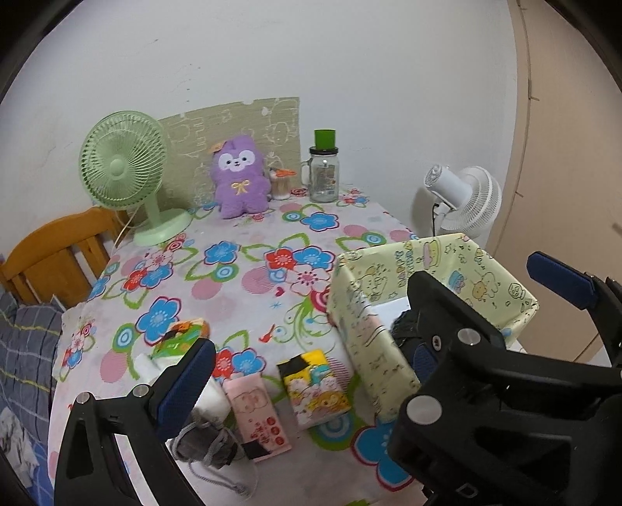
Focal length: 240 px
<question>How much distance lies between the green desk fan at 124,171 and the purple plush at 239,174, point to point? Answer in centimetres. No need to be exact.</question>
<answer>27 centimetres</answer>
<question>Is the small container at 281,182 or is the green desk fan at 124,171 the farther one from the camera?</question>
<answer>the small container</answer>
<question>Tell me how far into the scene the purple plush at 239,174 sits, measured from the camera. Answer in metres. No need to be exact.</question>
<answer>0.52 metres</answer>
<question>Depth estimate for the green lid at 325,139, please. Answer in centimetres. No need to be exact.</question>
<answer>51 centimetres</answer>
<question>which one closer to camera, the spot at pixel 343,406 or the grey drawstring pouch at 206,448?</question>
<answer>the grey drawstring pouch at 206,448</answer>
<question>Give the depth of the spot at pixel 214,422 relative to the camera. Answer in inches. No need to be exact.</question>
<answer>7 inches</answer>
